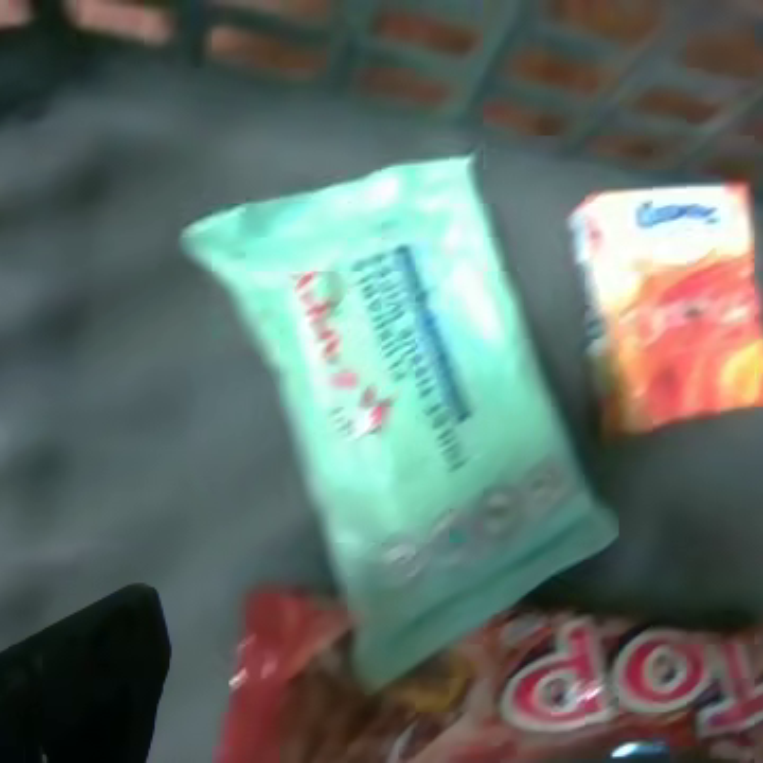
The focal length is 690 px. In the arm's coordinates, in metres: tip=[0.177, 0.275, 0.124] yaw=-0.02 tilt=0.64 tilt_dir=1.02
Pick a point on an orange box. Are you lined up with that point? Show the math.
Orange box: pixel (679, 342)
Spot straight below the gripper: (350, 531)
Offset right in the image ~ 0.092 m
Offset up in the image ~ 0.057 m
Image right, in the arm's axes = (cos(yaw), sin(yaw)) = (cos(-0.02), sin(-0.02)) = (1.000, -0.020)
Image up, in the arm's axes = (-sin(yaw), cos(yaw)) = (0.020, 1.000)
Move = offset right * image right + offset up * image up = 0.092 * (1.000, -0.020) + 0.057 * (0.020, 1.000) = (0.093, 0.055) m
New position = tip + move = (0.177, 0.275) + (0.093, 0.055) = (0.270, 0.330) m
Length of the move = sqrt(0.093**2 + 0.055**2) = 0.108 m
Lined up (within 0.02 m)? 0.108 >= 0.02, so no
